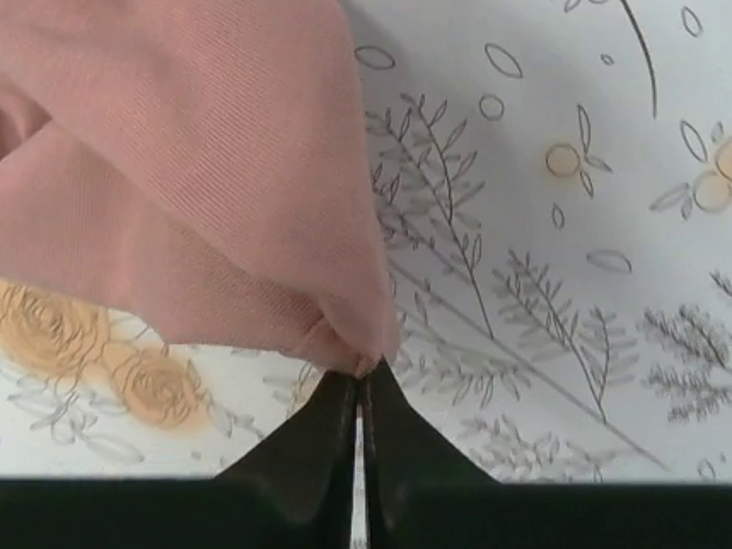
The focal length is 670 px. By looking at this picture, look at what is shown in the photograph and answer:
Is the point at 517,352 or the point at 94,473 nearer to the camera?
the point at 517,352

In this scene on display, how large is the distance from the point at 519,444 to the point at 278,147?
4.55 inches

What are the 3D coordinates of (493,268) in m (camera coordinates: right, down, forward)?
(0.034, -0.002, 0.180)

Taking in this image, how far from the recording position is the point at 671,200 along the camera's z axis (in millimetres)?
166

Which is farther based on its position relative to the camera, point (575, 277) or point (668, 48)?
point (575, 277)

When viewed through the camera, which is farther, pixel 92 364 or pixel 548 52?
pixel 92 364

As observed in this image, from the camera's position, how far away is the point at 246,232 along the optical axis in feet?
0.442

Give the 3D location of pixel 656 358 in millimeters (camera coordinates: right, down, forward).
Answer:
(78, 23, 180)

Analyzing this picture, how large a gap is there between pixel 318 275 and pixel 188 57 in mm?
51

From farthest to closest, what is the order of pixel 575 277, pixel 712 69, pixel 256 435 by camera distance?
pixel 256 435 > pixel 575 277 > pixel 712 69

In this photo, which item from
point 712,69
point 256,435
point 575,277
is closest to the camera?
point 712,69

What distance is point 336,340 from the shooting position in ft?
0.476

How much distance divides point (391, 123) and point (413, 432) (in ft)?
0.320

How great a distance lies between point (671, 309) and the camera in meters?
0.175

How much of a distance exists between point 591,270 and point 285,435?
0.358 feet

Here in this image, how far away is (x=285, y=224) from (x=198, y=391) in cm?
9.5

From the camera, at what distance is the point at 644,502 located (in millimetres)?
33

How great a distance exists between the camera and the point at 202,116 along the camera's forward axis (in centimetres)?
13.3

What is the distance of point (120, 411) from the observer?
21.7 cm

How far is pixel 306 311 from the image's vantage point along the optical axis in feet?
0.475

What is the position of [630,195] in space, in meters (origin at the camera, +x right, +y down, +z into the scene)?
(0.066, -0.020, 0.168)

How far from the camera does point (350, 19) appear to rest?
0.166 m

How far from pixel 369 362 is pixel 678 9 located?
10.7cm
